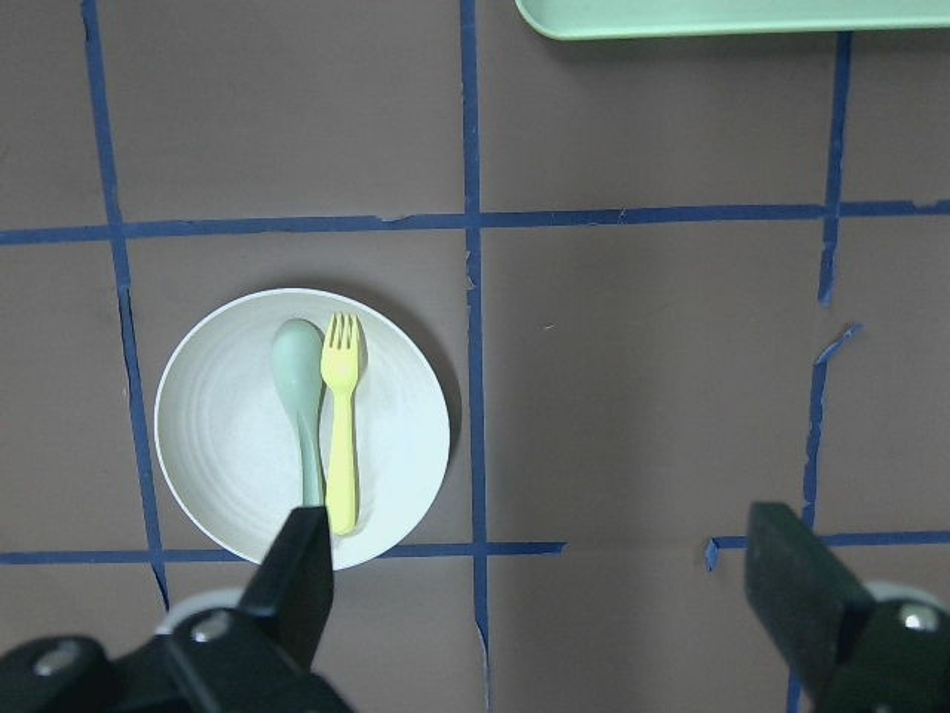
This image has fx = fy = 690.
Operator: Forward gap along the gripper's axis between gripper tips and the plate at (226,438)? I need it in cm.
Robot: I'd say 31.5 centimeters.
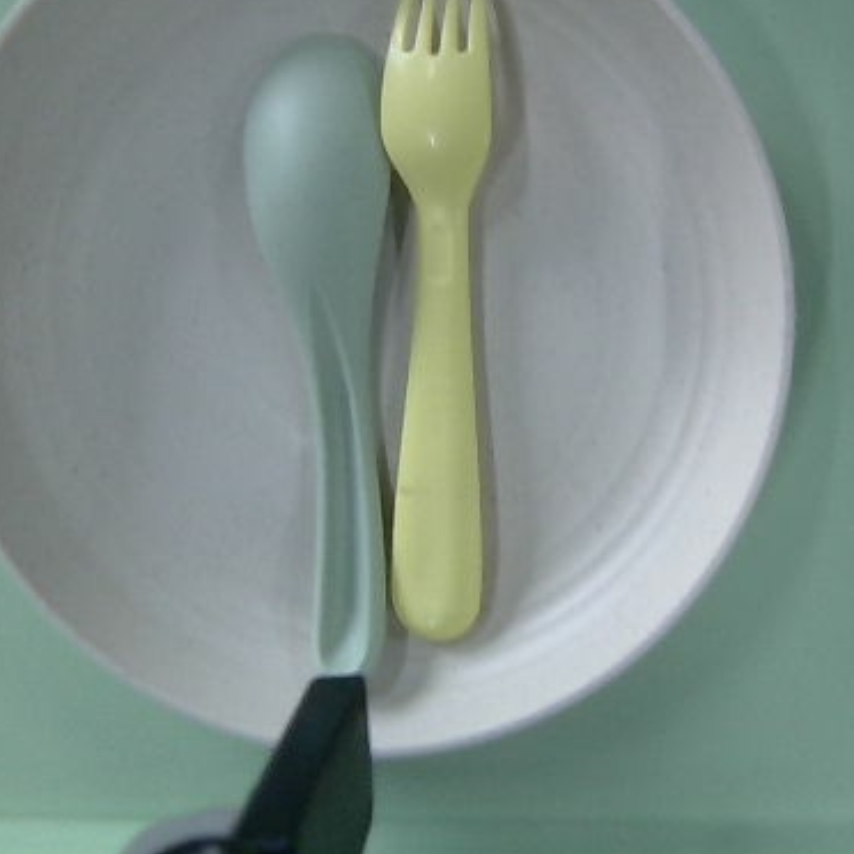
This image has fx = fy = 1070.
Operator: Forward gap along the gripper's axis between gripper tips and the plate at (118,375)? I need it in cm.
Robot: I'd say 10.6 centimeters.
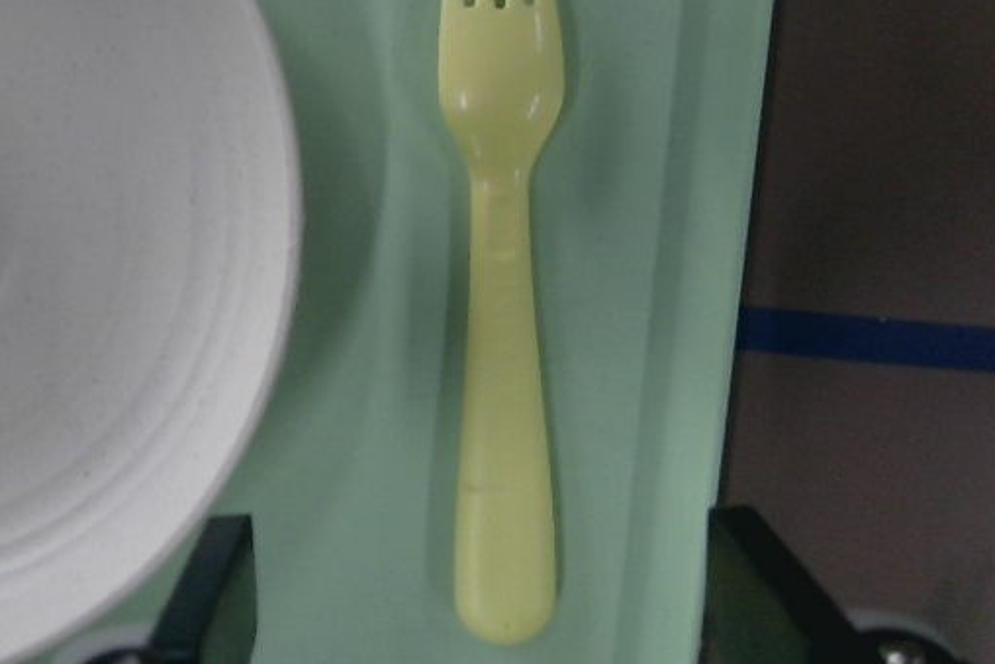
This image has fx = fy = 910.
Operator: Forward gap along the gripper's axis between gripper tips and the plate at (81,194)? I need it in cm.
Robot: I'd say 3.7 centimeters.
